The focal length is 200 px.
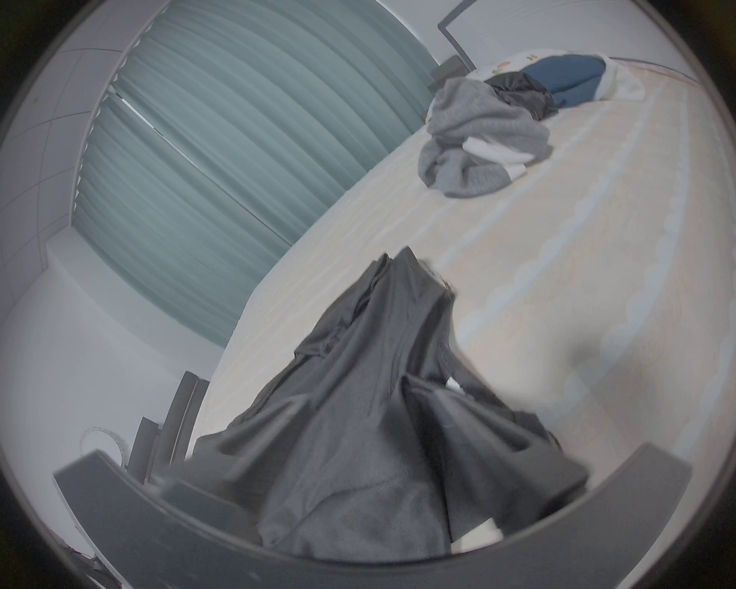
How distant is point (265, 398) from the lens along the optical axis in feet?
0.82

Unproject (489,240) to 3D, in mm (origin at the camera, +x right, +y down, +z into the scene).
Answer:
(111, -50, 159)

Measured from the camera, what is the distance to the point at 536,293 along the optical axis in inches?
4.19

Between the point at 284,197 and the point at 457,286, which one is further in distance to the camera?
the point at 284,197

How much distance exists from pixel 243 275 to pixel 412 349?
70.67 inches

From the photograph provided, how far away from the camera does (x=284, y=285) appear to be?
0.62 meters

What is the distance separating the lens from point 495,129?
167 millimetres

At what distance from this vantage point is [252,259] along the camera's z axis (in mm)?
1472

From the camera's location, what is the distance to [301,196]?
4.123ft

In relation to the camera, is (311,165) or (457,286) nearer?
(457,286)

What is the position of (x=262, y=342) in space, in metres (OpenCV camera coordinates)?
(-0.253, 0.114, 0.436)

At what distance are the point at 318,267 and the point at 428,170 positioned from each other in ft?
1.01

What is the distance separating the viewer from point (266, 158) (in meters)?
1.06

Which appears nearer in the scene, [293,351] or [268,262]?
[293,351]

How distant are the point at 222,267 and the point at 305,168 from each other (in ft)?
3.52

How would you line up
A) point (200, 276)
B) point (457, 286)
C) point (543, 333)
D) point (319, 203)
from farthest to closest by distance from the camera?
point (200, 276)
point (319, 203)
point (457, 286)
point (543, 333)

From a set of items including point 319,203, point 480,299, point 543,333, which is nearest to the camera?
point 543,333

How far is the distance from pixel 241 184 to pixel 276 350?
1374 mm

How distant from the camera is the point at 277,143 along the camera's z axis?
1.02m

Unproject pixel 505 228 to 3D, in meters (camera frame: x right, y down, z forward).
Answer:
(0.125, -0.060, 0.152)

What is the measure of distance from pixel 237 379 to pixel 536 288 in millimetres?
580

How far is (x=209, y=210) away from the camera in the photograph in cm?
117.3

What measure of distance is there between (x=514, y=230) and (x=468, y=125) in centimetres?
17.7
